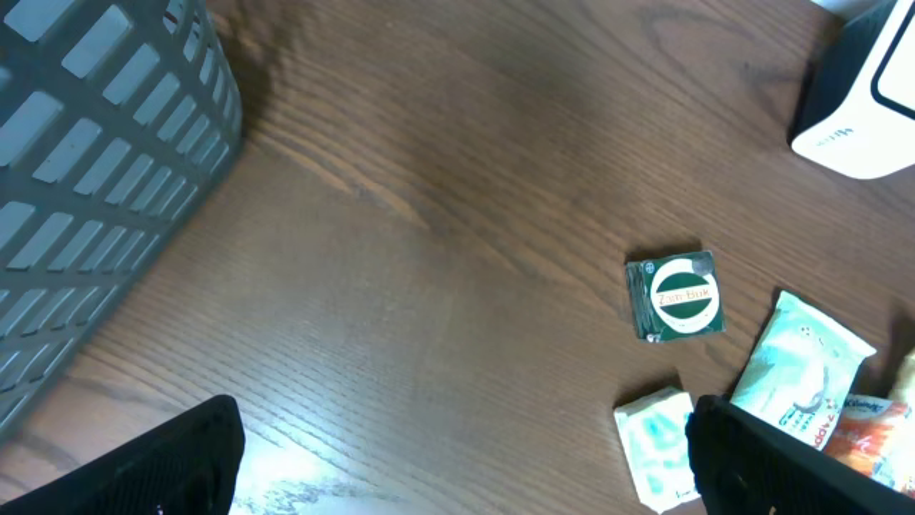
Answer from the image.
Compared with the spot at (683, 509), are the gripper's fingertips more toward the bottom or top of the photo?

top

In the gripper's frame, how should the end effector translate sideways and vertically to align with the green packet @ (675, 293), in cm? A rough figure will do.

right: 16 cm and down: 10 cm

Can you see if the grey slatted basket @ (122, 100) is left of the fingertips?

yep

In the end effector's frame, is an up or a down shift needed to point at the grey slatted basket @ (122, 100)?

up

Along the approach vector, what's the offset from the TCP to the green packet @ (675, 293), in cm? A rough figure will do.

about 23 cm

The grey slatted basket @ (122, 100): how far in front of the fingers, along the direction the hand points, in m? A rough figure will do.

about 0.12 m

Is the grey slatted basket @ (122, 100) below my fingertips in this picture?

nope

